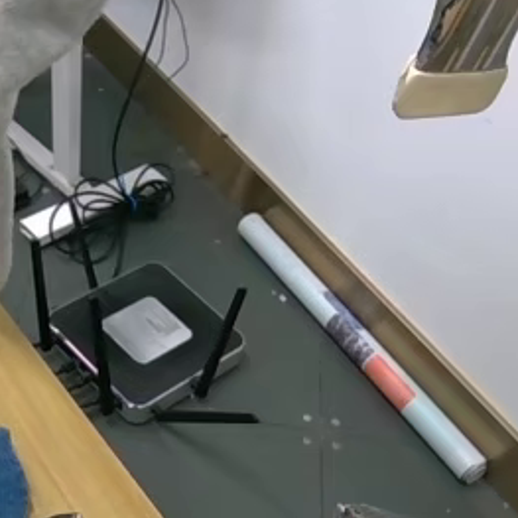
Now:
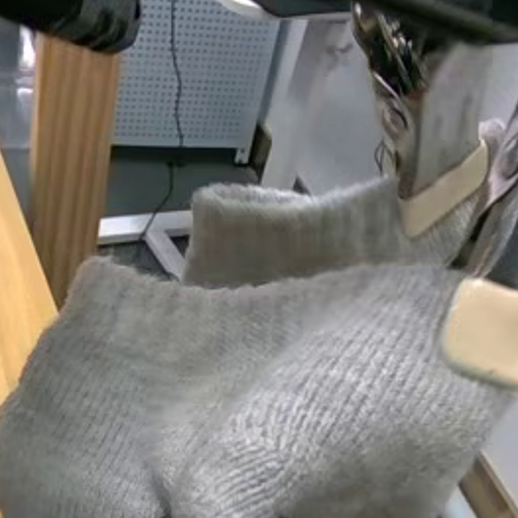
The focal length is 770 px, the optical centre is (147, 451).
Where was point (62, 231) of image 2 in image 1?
out of view
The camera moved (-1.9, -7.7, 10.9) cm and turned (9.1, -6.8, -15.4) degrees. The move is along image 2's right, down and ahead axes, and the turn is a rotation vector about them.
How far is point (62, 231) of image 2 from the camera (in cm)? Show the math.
Match in image 1: out of view, so can't triangulate
Depth ≈ 51.9 cm
